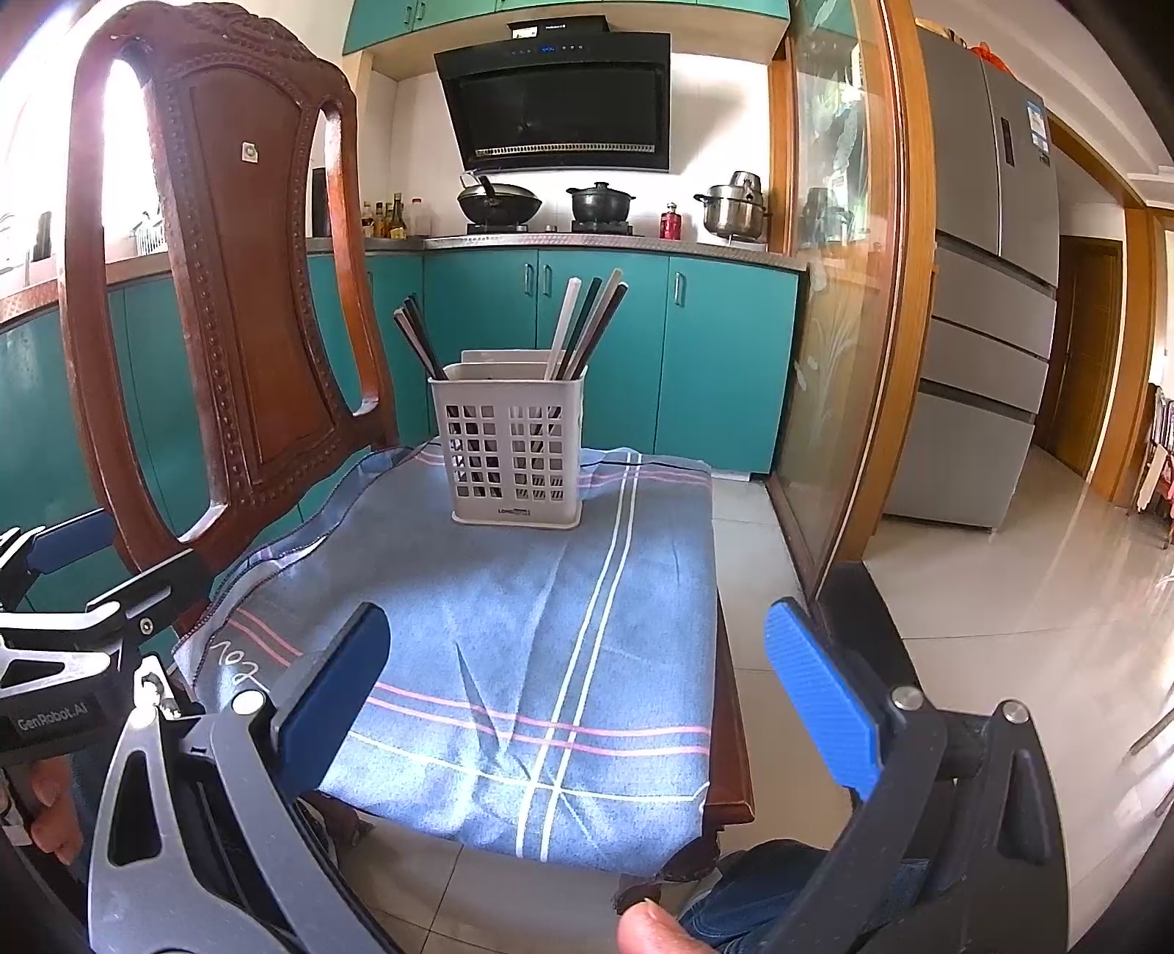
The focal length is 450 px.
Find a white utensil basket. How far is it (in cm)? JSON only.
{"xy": [511, 428], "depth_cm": 41.2}
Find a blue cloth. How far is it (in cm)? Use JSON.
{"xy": [536, 713], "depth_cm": 25.1}
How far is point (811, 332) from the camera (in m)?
1.19
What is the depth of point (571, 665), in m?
0.29
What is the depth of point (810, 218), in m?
1.18
